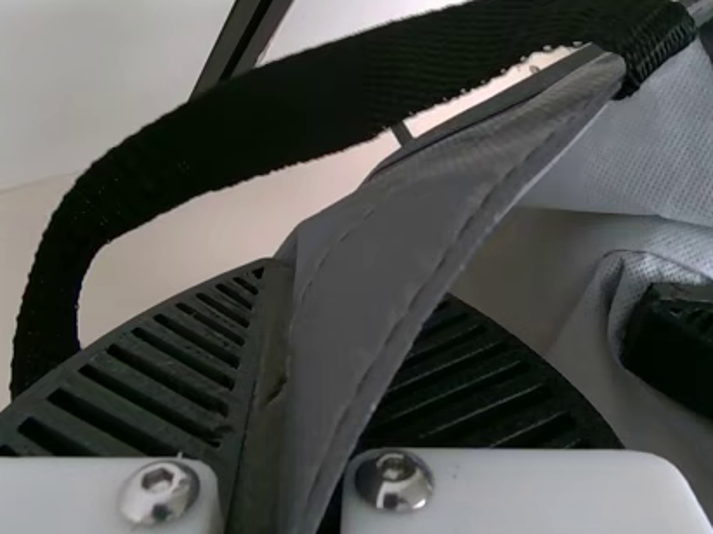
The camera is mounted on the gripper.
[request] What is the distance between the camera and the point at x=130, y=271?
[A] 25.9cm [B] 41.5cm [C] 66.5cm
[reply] [B]
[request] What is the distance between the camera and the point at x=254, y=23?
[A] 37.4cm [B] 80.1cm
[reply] [A]
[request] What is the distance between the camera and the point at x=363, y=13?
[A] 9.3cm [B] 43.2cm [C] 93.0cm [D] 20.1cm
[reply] [B]
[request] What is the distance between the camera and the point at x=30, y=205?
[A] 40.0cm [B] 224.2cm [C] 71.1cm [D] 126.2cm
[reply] [A]
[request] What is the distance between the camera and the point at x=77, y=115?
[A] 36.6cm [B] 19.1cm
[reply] [A]
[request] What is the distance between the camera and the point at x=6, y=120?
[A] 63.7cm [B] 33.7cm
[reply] [B]
